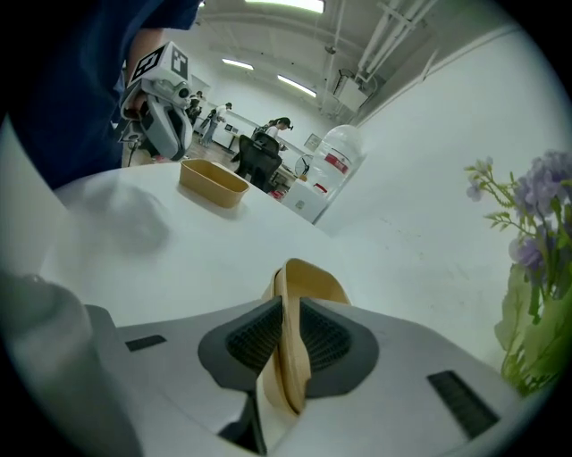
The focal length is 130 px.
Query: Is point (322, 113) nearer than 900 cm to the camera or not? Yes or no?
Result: Yes.
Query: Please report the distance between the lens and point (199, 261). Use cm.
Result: 16.5 cm.
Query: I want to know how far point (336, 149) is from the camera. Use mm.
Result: 836 mm.
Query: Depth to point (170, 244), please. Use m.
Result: 0.153 m.
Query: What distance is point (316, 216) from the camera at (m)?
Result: 1.011 m.
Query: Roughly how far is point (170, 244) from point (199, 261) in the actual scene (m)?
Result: 0.051 m.
